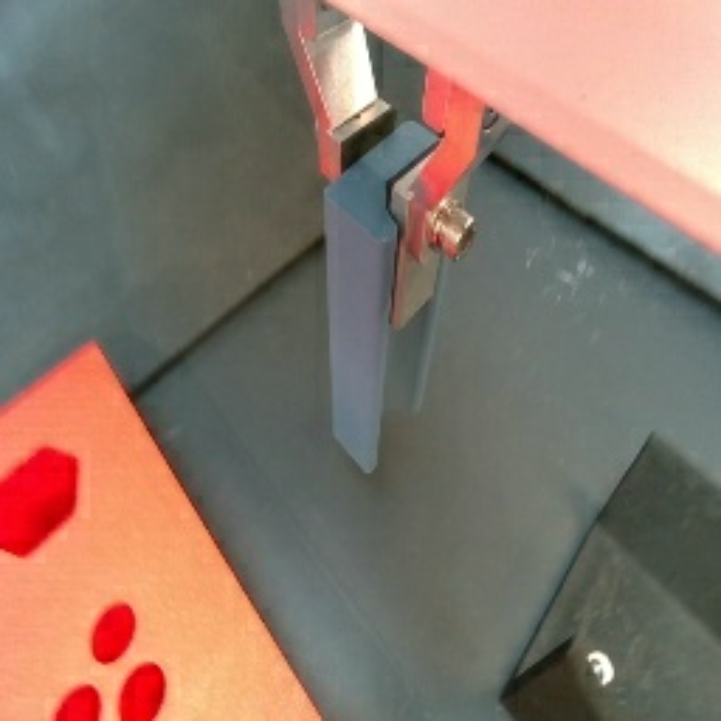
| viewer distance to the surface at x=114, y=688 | 14.1 cm. |
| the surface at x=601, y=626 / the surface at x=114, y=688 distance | 18.9 cm. |
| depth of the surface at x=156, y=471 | 17.6 cm. |
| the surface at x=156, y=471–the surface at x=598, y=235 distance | 29.7 cm. |
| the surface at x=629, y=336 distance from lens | 26.4 cm. |
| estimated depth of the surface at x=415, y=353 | 18.4 cm. |
